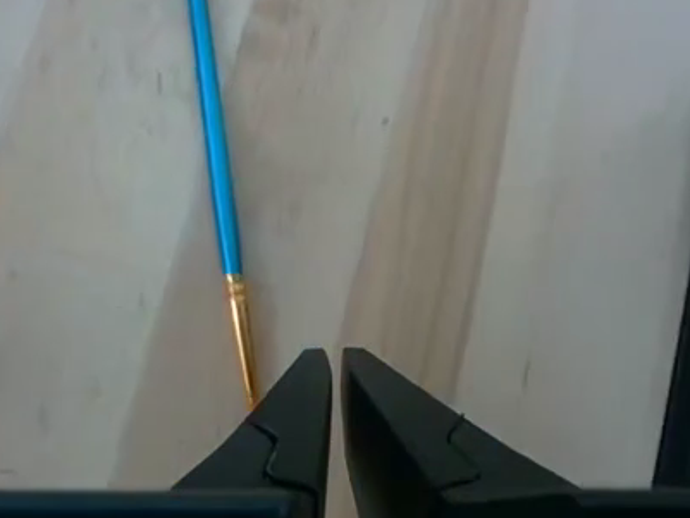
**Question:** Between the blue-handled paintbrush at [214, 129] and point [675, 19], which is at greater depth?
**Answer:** I think point [675, 19].

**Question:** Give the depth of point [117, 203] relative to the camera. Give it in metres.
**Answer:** Estimated at 0.13 m.

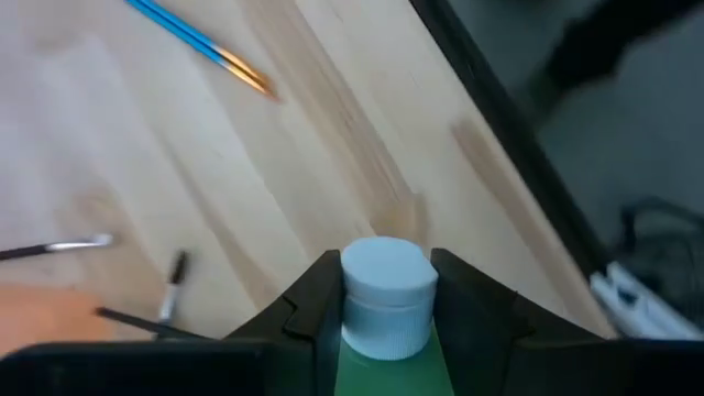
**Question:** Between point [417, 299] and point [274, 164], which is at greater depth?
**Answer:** I think point [274, 164].

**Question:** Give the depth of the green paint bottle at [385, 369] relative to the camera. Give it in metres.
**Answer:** Estimated at 0.09 m.

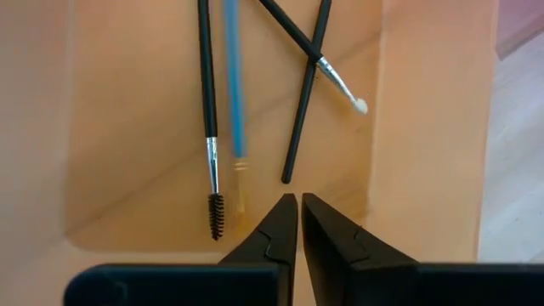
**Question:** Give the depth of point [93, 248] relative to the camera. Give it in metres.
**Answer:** Estimated at 0.14 m.

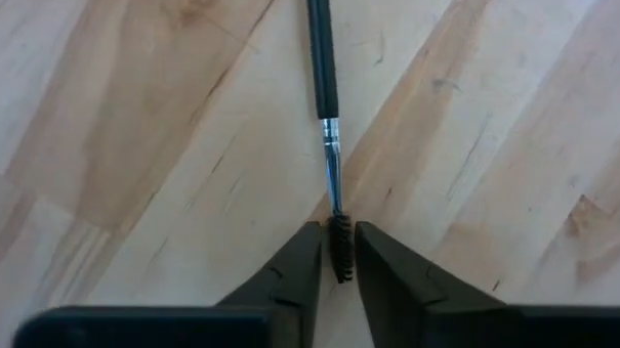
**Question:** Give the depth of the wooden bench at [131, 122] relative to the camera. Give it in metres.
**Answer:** Estimated at 0.09 m.

